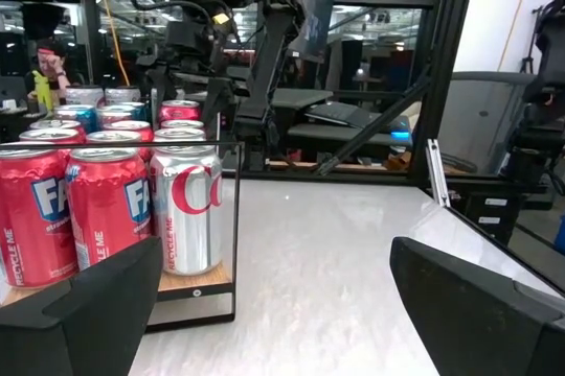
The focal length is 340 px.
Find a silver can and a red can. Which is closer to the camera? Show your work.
Silver can: at (185, 167), depth ≈ 28.2 cm
Red can: at (179, 110), depth ≈ 42.7 cm
Compare the depths: 28.2 < 42.7
Answer: silver can
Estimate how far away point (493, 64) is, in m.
1.863
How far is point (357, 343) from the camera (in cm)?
31.2
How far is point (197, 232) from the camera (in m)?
0.304
